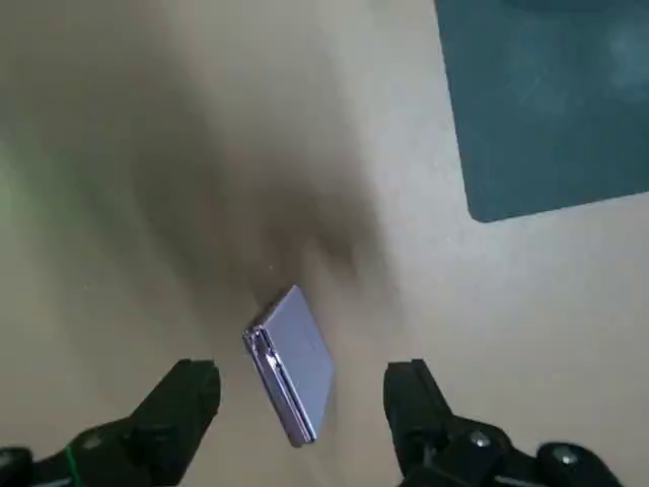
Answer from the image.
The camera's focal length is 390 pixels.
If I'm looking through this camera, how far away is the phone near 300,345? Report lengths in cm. 25 cm
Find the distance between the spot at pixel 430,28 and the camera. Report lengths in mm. 248 mm
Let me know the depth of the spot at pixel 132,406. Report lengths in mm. 324 mm
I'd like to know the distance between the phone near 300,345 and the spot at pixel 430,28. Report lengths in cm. 22 cm
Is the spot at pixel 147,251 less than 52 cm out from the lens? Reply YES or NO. YES
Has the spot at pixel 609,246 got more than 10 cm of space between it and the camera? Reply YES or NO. YES
